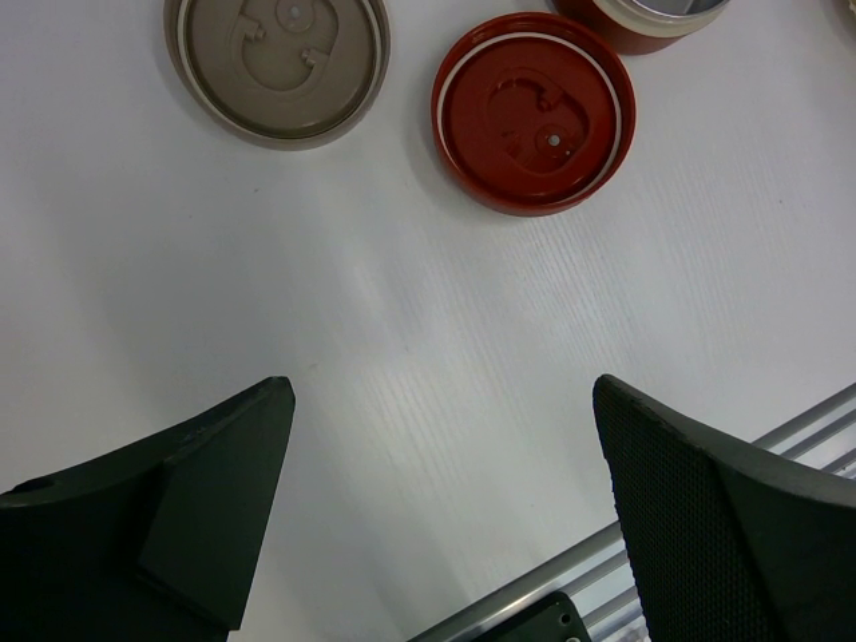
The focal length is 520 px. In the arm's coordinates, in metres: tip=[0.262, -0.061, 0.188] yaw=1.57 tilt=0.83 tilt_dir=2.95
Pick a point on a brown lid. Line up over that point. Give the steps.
Brown lid: at (286, 70)
Where the gripper would land: (384, 338)
Offset right in the picture ≈ -0.054 m
Offset up in the picture ≈ 0.151 m
Picture right, in the arm's axes = (cos(yaw), sin(yaw)) = (cos(1.57), sin(1.57)) = (0.001, 1.000)
Picture up, in the arm's axes = (-sin(yaw), cos(yaw)) = (-1.000, 0.001)
Move = offset right × picture right + offset up × picture up = -0.054 × (0.001, 1.000) + 0.151 × (-1.000, 0.001) = (-0.151, -0.054) m
Goal = tip + move = (0.262, -0.061) + (-0.151, -0.054) = (0.111, -0.115) m
Distance to move = √((-0.151)² + (-0.054)²) = 0.160 m
Lined up before moving (within 0.02 m)? 0.160 ≥ 0.02, so no
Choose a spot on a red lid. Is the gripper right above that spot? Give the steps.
Red lid: at (532, 106)
Where the gripper would land: (384, 338)
Offset right in the picture ≈ 0.088 m
Offset up in the picture ≈ 0.137 m
Picture right, in the arm's axes = (cos(yaw), sin(yaw)) = (cos(1.57), sin(1.57)) = (0.001, 1.000)
Picture up, in the arm's axes = (-sin(yaw), cos(yaw)) = (-1.000, 0.001)
Move = offset right × picture right + offset up × picture up = 0.088 × (0.001, 1.000) + 0.137 × (-1.000, 0.001) = (-0.137, 0.088) m
Goal = tip + move = (0.262, -0.061) + (-0.137, 0.088) = (0.125, 0.027) m
Distance to move = √((-0.137)² + 0.088²) = 0.163 m
Lined up (within 0.02 m)? 0.163 ≥ 0.02, so no
